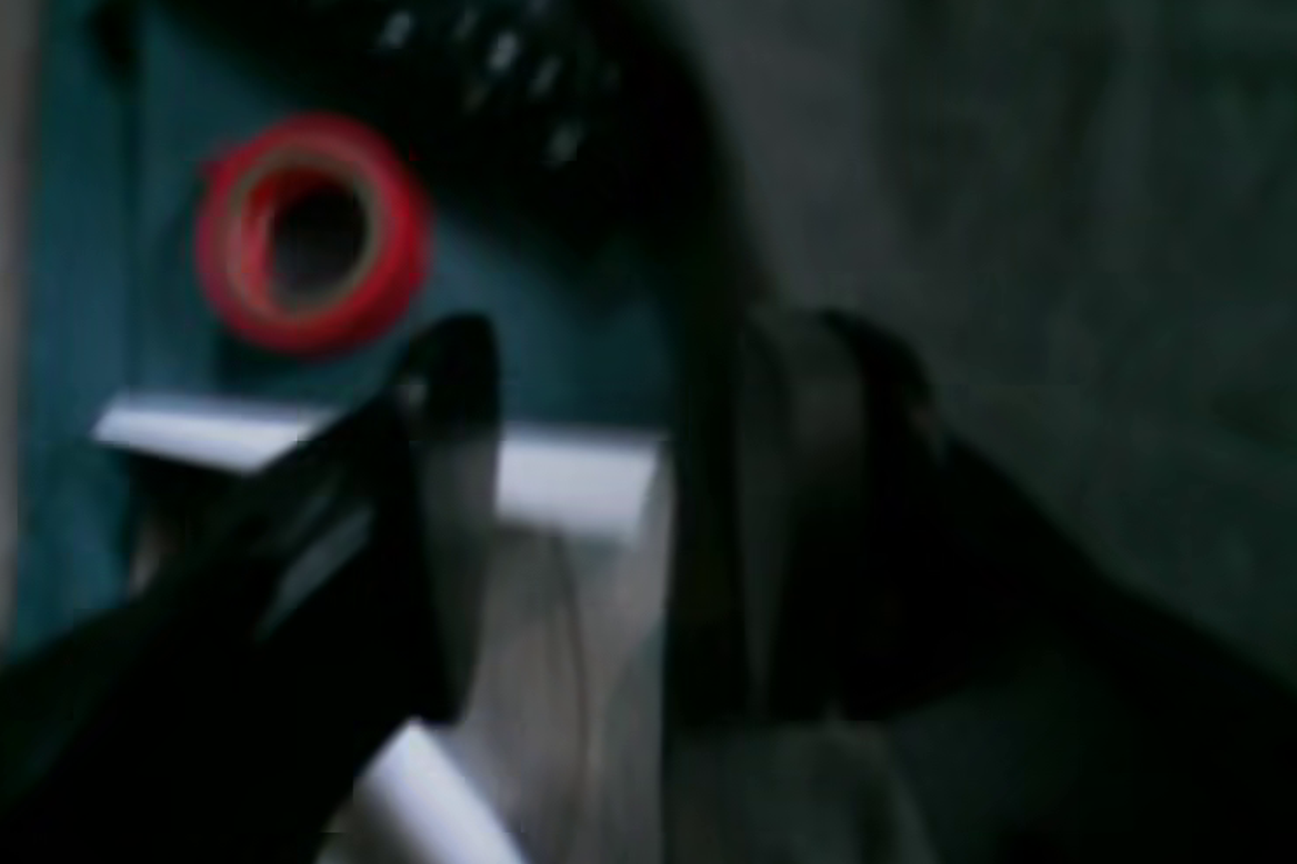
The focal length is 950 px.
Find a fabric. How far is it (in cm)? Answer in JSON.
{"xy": [1234, 116], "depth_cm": 19.4}
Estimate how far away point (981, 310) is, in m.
0.197
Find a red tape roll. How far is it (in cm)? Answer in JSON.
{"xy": [319, 154], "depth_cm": 20.5}
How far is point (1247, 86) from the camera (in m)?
0.194
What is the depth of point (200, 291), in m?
0.223
